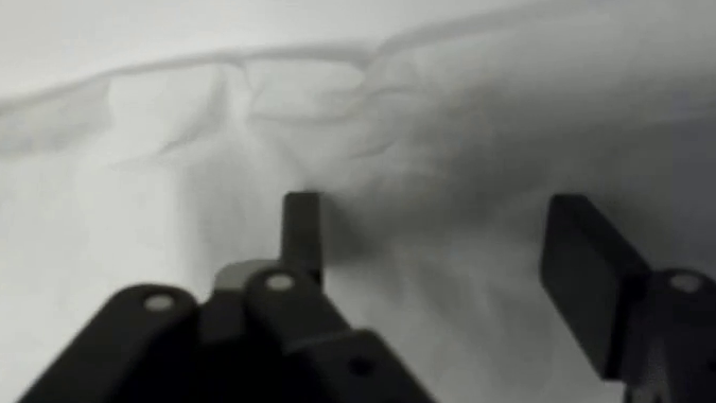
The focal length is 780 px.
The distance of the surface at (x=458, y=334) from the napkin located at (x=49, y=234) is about 9.9 cm.
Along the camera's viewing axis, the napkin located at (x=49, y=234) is 17.9 cm out.
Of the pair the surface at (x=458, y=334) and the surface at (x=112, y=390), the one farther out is the surface at (x=458, y=334).
